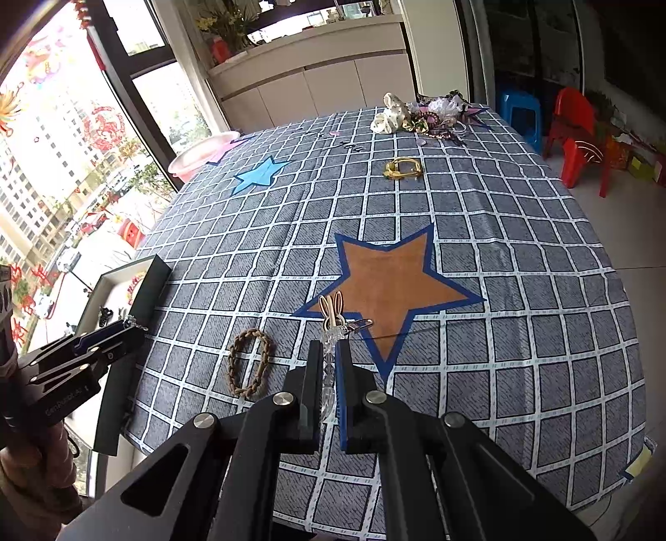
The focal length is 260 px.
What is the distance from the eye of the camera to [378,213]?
281 millimetres

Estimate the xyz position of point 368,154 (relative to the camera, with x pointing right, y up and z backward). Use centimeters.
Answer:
(6.8, 21.1, -37.4)

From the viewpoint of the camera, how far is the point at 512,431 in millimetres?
122

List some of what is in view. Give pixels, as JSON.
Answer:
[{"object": "clear bead bracelet", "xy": [329, 375]}]

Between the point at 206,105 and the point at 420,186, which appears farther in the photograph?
the point at 206,105

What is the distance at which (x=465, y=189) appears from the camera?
0.268 metres

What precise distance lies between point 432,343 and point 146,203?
1.389 metres

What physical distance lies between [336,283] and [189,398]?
7.27 inches

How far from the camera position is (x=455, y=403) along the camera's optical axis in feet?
0.491

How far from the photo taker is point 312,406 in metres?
0.072

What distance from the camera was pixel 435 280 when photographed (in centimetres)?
21.1

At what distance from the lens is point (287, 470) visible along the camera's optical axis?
15.3cm

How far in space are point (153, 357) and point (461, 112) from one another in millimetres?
650

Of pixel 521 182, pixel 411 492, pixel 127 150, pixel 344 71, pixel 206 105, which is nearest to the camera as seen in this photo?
pixel 411 492

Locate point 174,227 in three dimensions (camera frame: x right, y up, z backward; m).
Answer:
(-0.291, 0.109, -0.422)

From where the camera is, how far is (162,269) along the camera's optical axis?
32.4 cm

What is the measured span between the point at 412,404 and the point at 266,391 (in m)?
0.115

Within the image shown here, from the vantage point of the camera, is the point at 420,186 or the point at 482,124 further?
the point at 482,124
